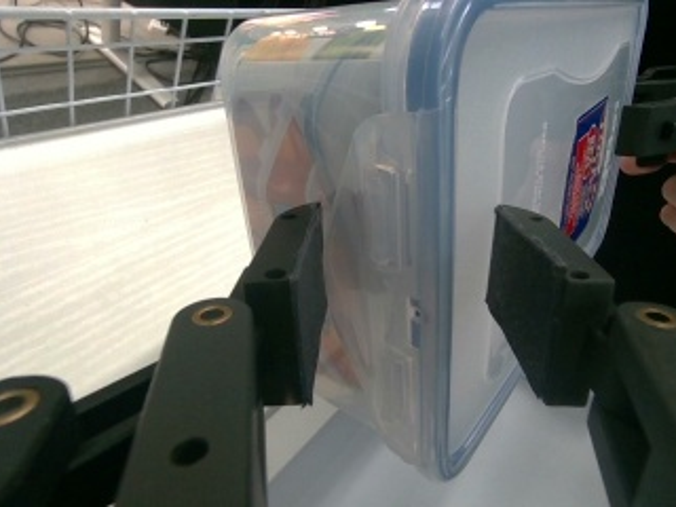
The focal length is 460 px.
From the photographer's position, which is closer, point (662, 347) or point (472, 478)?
point (662, 347)

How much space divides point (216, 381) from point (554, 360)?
0.191ft

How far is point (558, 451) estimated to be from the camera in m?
0.43

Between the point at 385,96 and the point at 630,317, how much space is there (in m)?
0.07

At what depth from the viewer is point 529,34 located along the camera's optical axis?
12.7 centimetres

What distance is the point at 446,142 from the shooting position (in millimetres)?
96

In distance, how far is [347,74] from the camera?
0.11 m

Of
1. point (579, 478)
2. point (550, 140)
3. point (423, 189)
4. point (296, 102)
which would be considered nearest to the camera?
point (423, 189)

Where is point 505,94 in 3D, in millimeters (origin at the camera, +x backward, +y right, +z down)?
(-126, 48, -45)

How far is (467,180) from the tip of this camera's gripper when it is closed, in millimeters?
24

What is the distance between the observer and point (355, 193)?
0.12 metres

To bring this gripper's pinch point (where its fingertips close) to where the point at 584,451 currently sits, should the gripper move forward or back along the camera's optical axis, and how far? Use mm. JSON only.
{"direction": "forward", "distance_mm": 329}

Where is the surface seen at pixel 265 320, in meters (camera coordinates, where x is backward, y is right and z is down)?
(-0.081, -0.012, 0.012)

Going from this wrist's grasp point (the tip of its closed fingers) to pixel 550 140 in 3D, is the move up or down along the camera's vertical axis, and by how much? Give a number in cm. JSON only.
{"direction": "up", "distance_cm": 4.6}

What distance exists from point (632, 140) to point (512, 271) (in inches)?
5.84

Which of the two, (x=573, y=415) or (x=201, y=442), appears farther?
(x=573, y=415)

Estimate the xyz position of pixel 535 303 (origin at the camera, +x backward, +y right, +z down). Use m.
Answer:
(-0.086, 0.038, 0.010)

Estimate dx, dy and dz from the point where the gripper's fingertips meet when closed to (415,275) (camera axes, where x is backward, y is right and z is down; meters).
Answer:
(-0.001, -0.001, 0.003)

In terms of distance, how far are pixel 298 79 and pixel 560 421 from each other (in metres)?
0.47

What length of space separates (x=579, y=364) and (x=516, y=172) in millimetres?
91

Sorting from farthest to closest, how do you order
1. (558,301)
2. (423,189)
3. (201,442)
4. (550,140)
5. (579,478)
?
(579,478)
(550,140)
(423,189)
(558,301)
(201,442)

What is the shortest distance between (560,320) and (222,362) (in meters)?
0.06

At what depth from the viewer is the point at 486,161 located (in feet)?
0.41

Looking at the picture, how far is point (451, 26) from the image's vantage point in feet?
0.29

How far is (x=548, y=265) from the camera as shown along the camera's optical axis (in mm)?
82

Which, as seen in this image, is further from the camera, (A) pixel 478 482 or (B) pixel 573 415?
(B) pixel 573 415

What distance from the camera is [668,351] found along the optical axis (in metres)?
0.06
